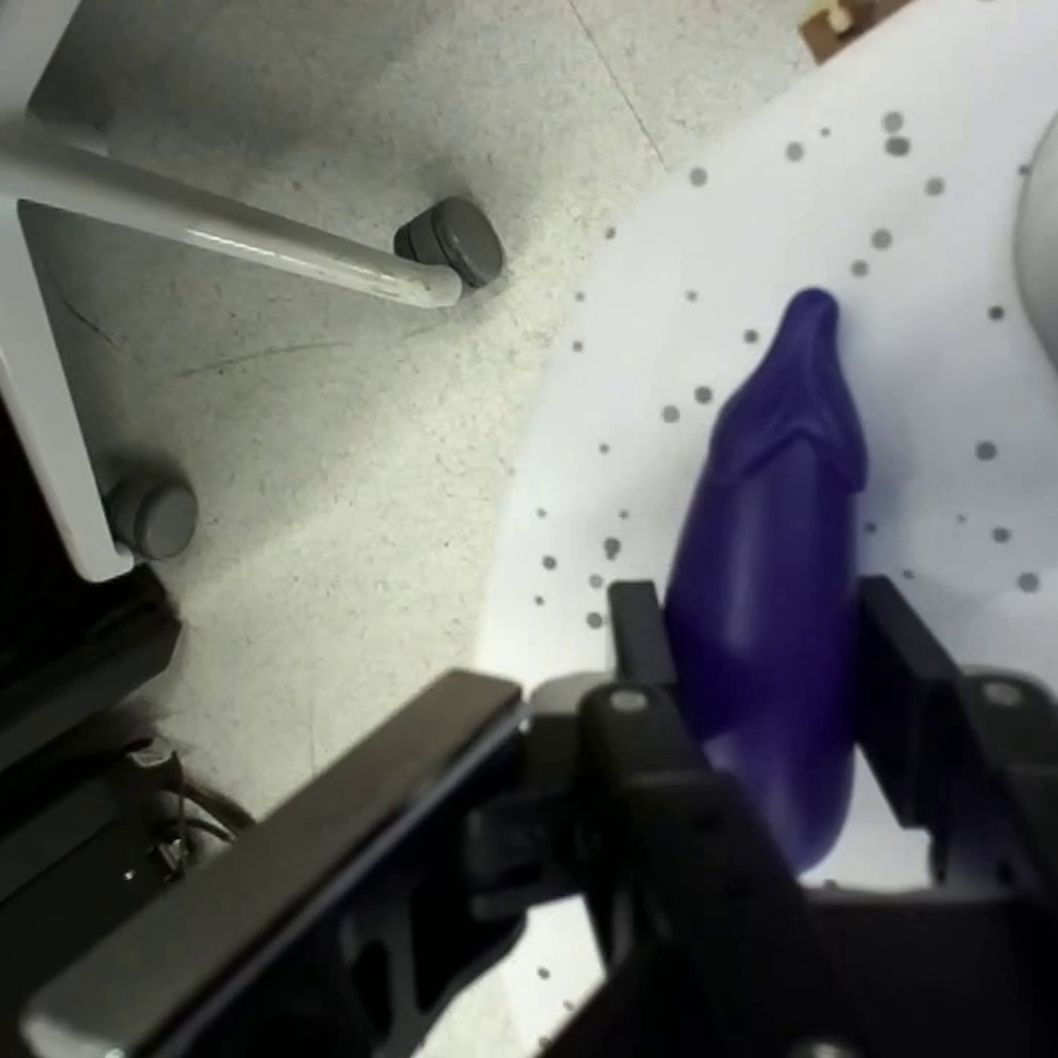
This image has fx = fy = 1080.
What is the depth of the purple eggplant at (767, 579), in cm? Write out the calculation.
True size: about 2.7 cm
Endpoints: (668, 581), (856, 579)
Size in pixels = sqrt((856 - 668)^2 + (581 - 579)^2) = 188 px
Distance = focal length * true size / size in pixels = 1080 * 2.7 / 188 = 15.5 cm
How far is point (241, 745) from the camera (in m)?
0.94
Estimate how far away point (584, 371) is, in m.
0.18
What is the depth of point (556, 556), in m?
0.19
